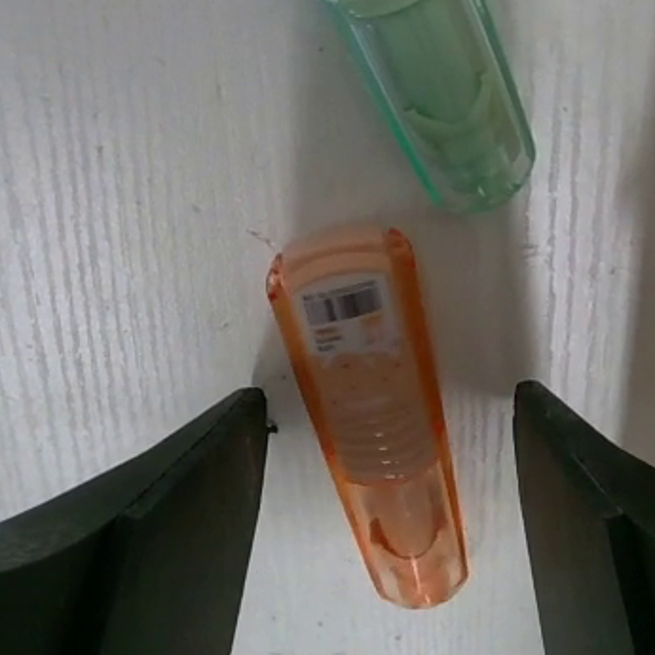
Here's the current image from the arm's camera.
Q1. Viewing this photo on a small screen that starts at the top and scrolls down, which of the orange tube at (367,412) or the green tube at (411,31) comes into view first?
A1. the green tube

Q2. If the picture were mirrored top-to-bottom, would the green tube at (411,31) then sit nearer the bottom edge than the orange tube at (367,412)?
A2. yes

